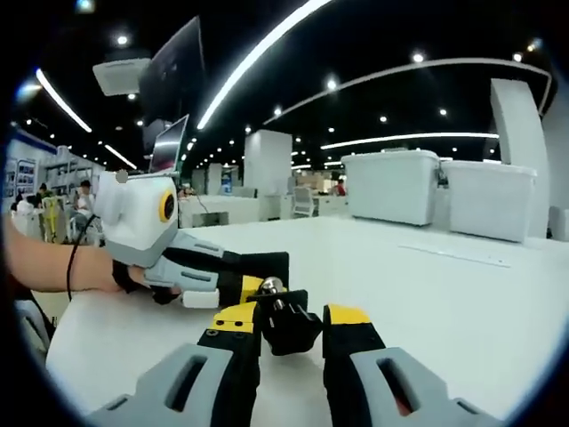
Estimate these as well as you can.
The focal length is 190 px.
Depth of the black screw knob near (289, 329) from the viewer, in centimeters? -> Somewhere near 9.5 cm.
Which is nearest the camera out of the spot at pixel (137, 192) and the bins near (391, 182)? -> Should be the spot at pixel (137, 192).
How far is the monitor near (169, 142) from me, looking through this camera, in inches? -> Approximately 24.8 in.
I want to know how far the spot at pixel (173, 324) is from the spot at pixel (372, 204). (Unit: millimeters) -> Approximately 779 mm.
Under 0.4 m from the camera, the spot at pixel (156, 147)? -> no
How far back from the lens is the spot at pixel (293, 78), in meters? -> Estimated at 2.821 m.
